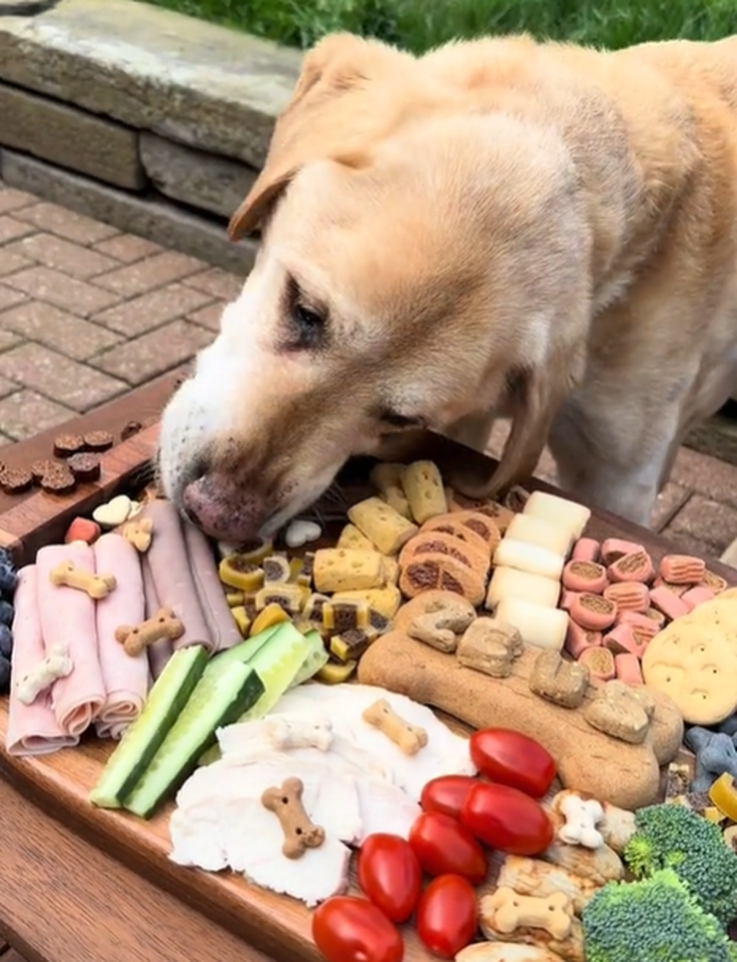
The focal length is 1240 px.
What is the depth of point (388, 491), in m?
0.751
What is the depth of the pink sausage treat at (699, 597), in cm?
69.3
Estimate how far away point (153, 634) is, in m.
0.606
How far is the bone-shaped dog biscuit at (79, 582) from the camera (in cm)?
62.6
